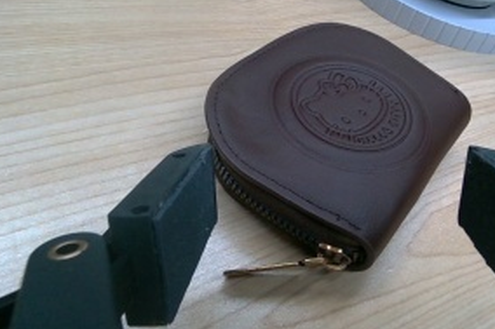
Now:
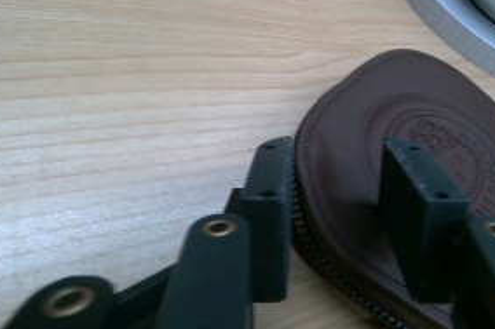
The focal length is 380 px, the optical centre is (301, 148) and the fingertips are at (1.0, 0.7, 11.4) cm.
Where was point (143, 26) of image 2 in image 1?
[107, 48]
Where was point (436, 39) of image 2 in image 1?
[381, 20]
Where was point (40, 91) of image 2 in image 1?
[23, 110]
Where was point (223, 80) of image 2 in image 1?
[180, 81]
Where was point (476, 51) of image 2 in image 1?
[418, 23]
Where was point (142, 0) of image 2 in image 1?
[104, 28]
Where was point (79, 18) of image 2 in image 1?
[51, 50]
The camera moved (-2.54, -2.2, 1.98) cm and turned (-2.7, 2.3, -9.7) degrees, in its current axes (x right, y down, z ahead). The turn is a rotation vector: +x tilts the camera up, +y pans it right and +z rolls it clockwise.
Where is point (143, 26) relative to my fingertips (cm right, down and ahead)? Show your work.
Same point in image 1: (107, 48)
Lens distortion: small
Without the rotation = (107, 48) rotated by (2.7, -2.3, 9.7) degrees = (106, -8)
Disparity in x = 106 - 143 = -37 px
Pixels from centre = 106 - 301 = -195 px
Depth = (focal length * move right - pixels from centre * move ahead) / disparity = (380 * (-2.54) - (-195) * 1.98) / (-37) = (-965.2 - (-386.1)) / (-37) = -579.1 / (-37) = 15.7 cm
Right of the camera = (x - centre x) * depth / focal length = (143 - 301) * 15.7 / 380 = -6.5 cm
Down from the camera = (y - centre y) * depth / focal length = (26 - 148) * 15.7 / 380 = -5.0 cm
From the fingertips = (right, down, depth) - fingertips = (-6.5, -5.0, 15.7) - (1.0, 0.7, 11.4) = (-7.5, -5.7, 4.3) cm
Would the fingertips close on that exact spot? no
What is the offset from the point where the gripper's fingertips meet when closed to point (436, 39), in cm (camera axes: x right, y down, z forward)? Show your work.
Same point in image 1: (381, 20)
Lens distortion: small
Without the rotation = (381, 20) rotated by (2.7, -2.3, 9.7) degrees = (388, 15)
Disparity in x = 388 - 436 = -48 px
Pixels from centre = 388 - 301 = 87 px
Depth = (focal length * move right - pixels from centre * move ahead) / disparity = (380 * (-2.54) - 87 * 1.98) / (-48) = (-965.2 - 172.26) / (-48) = -1137.46 / (-48) = 23.7 cm
Right of the camera = (x - centre x) * depth / focal length = (436 - 301) * 23.7 / 380 = 8.4 cm
Down from the camera = (y - centre y) * depth / focal length = (39 - 148) * 23.7 / 380 = -6.8 cm
From the fingertips = (right, down, depth) - fingertips = (8.4, -6.8, 23.7) - (1.0, 0.7, 11.4) = (7.4, -7.5, 12.3) cm
Would the fingertips close on that exact spot? no
